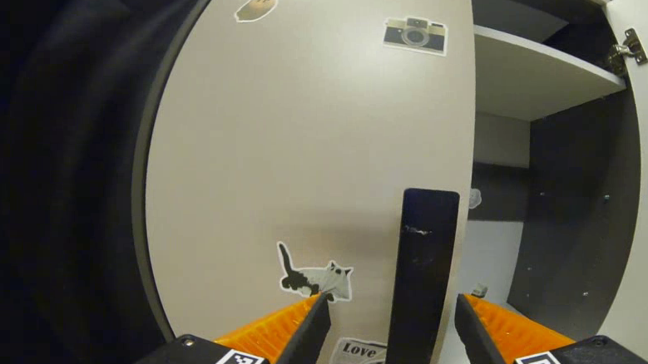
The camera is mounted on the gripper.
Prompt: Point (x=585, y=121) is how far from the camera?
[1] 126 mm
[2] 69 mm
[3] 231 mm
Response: 3

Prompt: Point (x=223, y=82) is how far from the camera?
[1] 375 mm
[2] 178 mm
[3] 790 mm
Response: 2

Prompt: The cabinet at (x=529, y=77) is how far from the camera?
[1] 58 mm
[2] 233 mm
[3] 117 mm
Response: 2

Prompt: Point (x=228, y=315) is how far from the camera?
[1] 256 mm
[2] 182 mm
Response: 2

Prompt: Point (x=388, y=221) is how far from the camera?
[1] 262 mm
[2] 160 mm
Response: 2

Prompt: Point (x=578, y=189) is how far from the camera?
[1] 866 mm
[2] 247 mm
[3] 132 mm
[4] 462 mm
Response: 2

